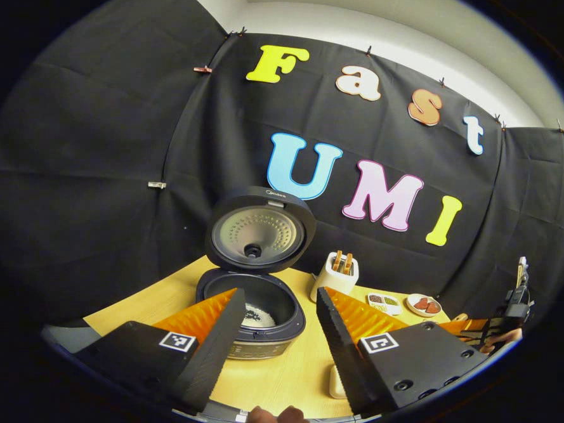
ok so the small plate located at 413,298 and the lid located at 261,225, which one is further away from the camera in this shot
Options: the lid | the small plate
the small plate
Does the lid located at 261,225 measure less than 4 inches from side to side?
Options: Yes | No
No
Let me check the distance from the lid located at 261,225 to the small plate located at 413,298.
Options: 21.1 inches | 33.6 inches
33.6 inches
